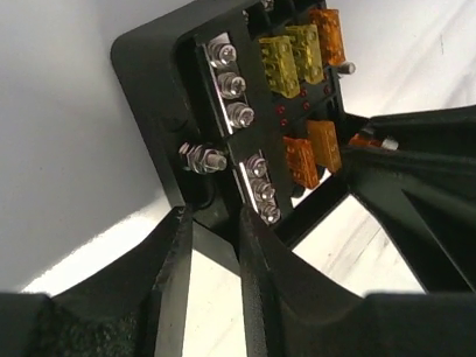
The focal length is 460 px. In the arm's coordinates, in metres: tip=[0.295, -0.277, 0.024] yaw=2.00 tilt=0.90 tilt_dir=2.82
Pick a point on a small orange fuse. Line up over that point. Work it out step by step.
Small orange fuse: at (322, 131)
Spot straight below the gripper: (173, 200)
Error right in the picture ≈ 0.047 m
Error up in the picture ≈ 0.021 m
Picture right, in the arm's axes = (cos(yaw), sin(yaw)) = (cos(2.00), sin(2.00)) = (-0.416, 0.909)
Picture up, in the arm's axes = (-sin(yaw), cos(yaw)) = (-0.909, -0.416)
Move = error right × picture right + error up × picture up = 0.047 × (-0.416, 0.909) + 0.021 × (-0.909, -0.416) = (-0.039, 0.034) m
New position = tip + move = (0.295, -0.277) + (-0.039, 0.034) = (0.256, -0.243) m
Distance to move = √((-0.039)² + 0.034²) = 0.052 m
Lined up before moving (within 0.02 m)? 0.052 ≥ 0.02, so no
